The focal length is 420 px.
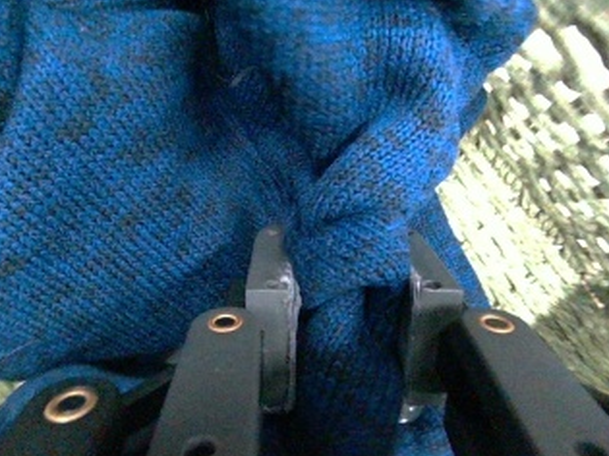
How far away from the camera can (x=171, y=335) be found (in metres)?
0.10

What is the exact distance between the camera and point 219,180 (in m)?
0.10

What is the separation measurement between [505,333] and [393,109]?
4.5 cm

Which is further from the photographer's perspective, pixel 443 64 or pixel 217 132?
pixel 217 132

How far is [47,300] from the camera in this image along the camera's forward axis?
0.281 feet

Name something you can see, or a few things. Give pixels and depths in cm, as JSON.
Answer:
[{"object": "blue knitted garment", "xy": [82, 163], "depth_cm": 8.4}, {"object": "basket wall", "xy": [604, 172], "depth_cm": 12.0}]

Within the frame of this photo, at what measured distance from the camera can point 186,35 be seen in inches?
3.62

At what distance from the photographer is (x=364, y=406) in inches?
3.11

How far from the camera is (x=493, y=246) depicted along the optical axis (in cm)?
16.5

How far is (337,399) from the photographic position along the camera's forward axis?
0.261 ft

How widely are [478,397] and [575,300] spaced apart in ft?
0.44

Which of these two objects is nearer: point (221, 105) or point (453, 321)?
point (453, 321)

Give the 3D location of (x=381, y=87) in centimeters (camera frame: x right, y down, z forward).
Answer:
(1.5, -2.7, 8.1)

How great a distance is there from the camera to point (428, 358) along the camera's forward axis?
7.6cm

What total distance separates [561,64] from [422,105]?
2.06 inches

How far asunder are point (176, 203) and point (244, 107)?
2.6 cm

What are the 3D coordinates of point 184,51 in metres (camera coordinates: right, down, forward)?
(-0.026, -0.039, 0.092)
